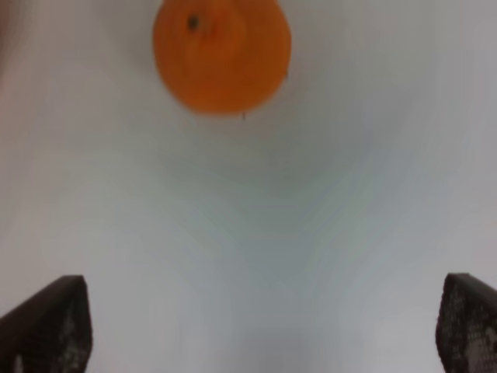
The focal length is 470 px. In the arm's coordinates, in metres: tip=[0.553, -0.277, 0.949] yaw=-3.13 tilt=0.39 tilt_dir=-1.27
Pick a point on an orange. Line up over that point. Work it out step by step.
Orange: at (221, 54)
Where the gripper would land: (278, 224)
Error right in the image: about -0.031 m
Error up in the image: about 0.099 m
Image right, in the arm's axes = (cos(yaw), sin(yaw)) = (cos(-3.13), sin(-3.13)) = (-1.000, -0.012)
Image up, in the arm's axes = (-sin(yaw), cos(yaw)) = (0.012, -1.000)
Move = error right * image right + error up * image up = -0.031 * (-1.000, -0.012) + 0.099 * (0.012, -1.000) = (0.032, -0.099) m
Target = tip + move = (0.553, -0.277) + (0.032, -0.099) = (0.585, -0.376) m
Distance to move = sqrt(0.032^2 + (-0.099)^2) = 0.104 m
Lined up before the move (within 0.02 m)? 0.104 >= 0.02, so no
